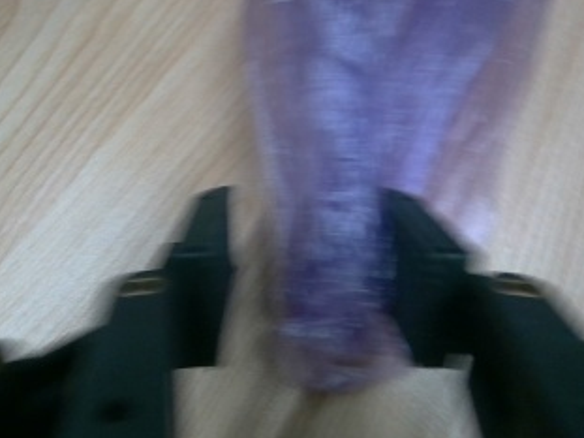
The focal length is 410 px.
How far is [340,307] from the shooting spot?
0.089 metres

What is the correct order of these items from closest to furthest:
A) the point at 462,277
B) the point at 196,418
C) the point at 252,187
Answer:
the point at 462,277 < the point at 196,418 < the point at 252,187

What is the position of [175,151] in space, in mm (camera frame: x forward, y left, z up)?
(125, 36, 21)

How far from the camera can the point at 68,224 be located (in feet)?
0.372

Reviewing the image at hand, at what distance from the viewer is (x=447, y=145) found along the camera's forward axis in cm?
12.0

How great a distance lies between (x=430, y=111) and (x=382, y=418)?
3.25 inches

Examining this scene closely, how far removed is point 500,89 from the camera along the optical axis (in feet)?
0.464

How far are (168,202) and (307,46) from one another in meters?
0.059

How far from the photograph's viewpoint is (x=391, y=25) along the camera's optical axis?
0.418 ft

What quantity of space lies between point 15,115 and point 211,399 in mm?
108

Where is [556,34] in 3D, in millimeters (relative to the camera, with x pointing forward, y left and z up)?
(154, -97, 68)

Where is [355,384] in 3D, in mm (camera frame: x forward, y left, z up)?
(93, -14, -37)

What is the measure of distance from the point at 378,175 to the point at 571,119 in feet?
0.273

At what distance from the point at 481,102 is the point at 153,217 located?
11.0cm

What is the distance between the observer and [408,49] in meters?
0.125

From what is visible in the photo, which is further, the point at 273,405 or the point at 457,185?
the point at 457,185

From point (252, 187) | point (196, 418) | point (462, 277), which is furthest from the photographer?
point (252, 187)

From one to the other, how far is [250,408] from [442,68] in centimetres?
11.1

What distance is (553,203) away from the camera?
125 mm

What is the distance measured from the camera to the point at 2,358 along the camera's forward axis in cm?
5.8

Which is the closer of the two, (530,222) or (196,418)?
(196,418)

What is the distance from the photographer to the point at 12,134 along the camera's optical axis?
0.124 metres

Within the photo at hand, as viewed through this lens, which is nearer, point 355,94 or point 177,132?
point 355,94
